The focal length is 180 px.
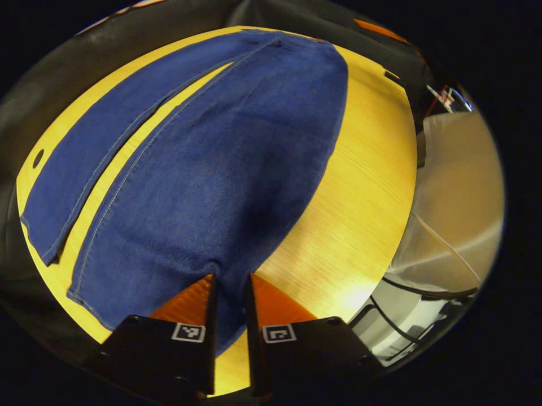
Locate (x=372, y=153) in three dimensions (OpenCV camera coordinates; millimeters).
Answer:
(110, -58, 164)

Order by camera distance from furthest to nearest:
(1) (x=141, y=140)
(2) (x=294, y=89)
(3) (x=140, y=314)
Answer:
1. (2) (x=294, y=89)
2. (1) (x=141, y=140)
3. (3) (x=140, y=314)

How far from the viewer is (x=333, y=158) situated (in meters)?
0.153

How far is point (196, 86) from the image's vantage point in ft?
0.551

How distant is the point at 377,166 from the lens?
0.527 feet

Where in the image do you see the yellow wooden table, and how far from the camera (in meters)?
(359, 185), 0.150 meters

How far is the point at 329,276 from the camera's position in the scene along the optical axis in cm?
12.6

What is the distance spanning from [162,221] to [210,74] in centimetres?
22.5

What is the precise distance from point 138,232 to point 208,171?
0.080 metres

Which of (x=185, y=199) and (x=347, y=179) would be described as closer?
(x=185, y=199)

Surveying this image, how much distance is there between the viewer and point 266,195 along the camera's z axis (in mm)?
134

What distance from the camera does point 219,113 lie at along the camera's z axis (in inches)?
5.87

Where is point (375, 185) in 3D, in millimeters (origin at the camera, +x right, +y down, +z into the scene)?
(102, -19, 153)

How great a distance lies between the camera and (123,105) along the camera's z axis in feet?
0.489

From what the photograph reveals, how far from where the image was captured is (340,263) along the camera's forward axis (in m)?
0.130

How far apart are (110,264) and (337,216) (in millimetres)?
199

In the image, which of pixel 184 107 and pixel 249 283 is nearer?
pixel 249 283

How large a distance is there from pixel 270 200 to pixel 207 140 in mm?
80
